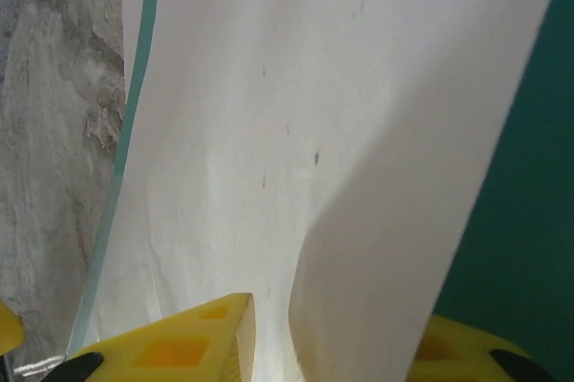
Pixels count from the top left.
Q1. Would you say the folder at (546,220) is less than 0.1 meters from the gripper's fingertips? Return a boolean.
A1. True

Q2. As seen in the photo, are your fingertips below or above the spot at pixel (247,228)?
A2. Below.

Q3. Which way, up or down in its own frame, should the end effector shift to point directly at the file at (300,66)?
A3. Up.

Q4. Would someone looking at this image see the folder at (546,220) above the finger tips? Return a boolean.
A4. True.

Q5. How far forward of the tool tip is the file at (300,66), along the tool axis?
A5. Approx. 0.07 meters.

